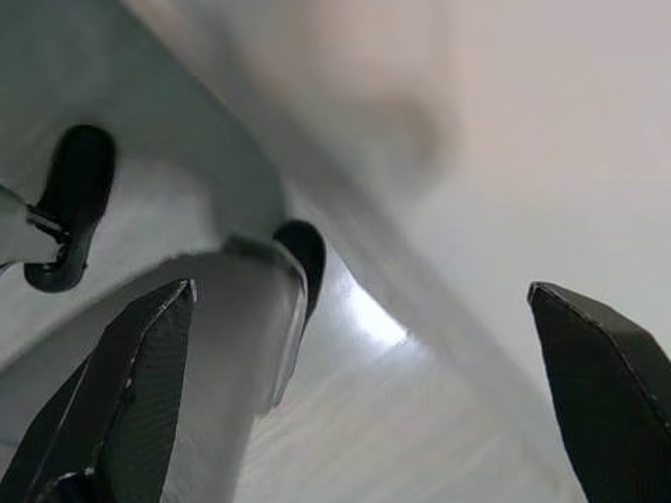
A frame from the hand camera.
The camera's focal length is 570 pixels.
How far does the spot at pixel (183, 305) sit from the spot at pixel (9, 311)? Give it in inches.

Roughly 25.3 in in a straight line.

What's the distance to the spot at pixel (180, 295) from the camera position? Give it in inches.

I'd say 4.1 in.

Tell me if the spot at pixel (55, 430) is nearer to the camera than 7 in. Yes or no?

Yes

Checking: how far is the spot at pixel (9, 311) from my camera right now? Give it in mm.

644 mm from the camera.

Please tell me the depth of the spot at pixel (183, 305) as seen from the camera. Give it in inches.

I'd estimate 4.2 in.

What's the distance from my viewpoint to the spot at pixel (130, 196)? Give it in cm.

Estimated at 61.2 cm.

